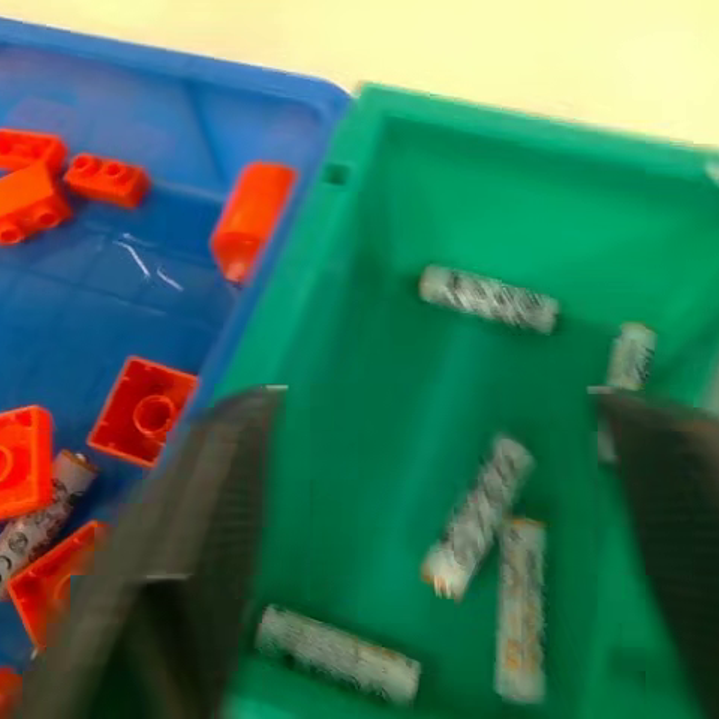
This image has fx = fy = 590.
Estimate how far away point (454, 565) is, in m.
0.177
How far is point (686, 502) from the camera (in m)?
0.072
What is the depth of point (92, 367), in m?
0.223
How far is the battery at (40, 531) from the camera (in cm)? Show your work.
True span: about 1.3 cm
Edge pixels: (19, 517), (52, 540)
Apparent span = sqrt((52 - 19)^2 + (540 - 517)^2) = 40 px
Distance from the camera = focal length * true span / apparent span = 590 * 1.3 / 40 = 19.2 cm
